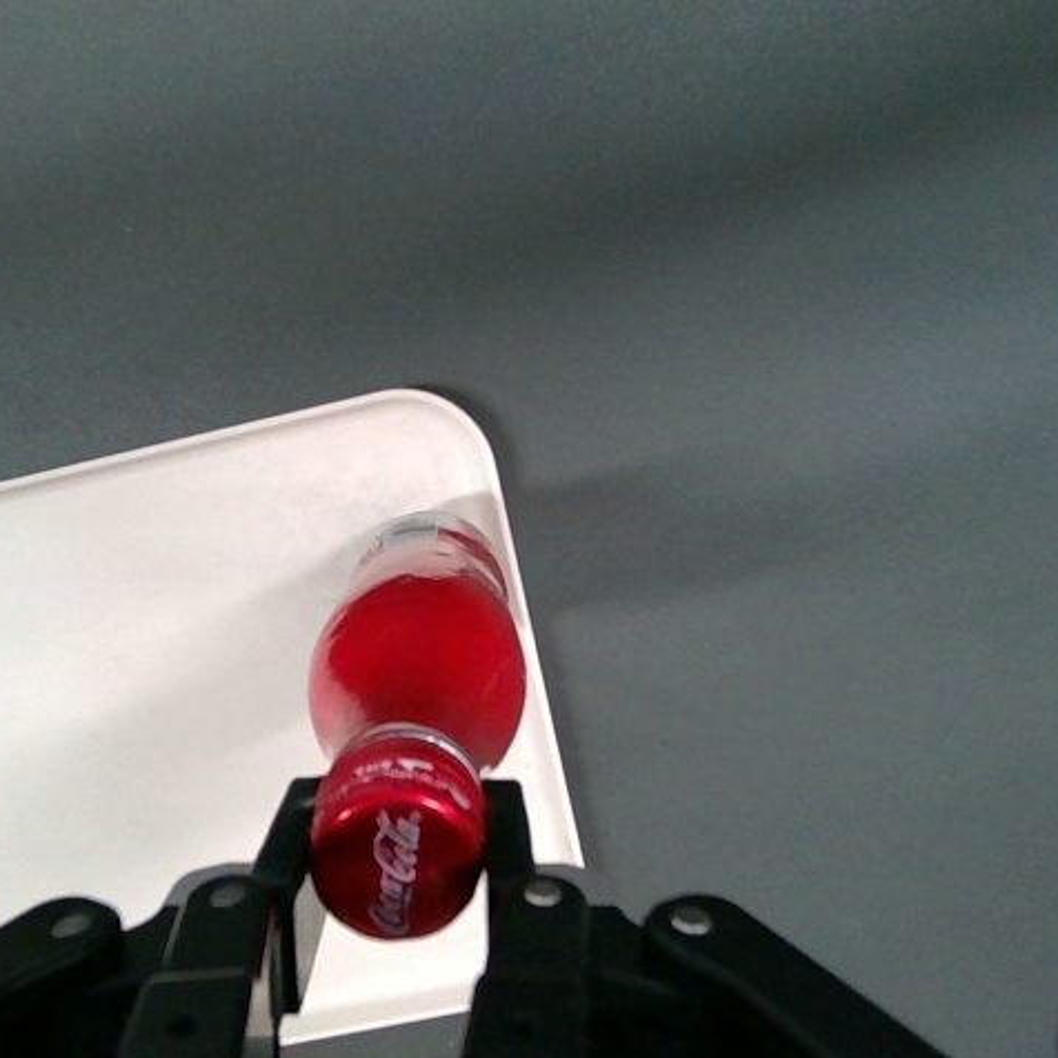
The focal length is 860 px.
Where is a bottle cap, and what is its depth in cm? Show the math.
Pixel: (401, 805)
Endpoints: (398, 725), (398, 936)
Span in pixels = 936 - 725 = 211 px
True span ≈ 3.0 cm
Depth = focal length * true span / span in pixels = 860 * 3.0 / 211 = 12.2 cm
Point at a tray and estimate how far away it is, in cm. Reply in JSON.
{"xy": [16, 694], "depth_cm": 34.2}
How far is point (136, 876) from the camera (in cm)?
36.2
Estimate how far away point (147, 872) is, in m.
0.361
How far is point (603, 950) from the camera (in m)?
0.102
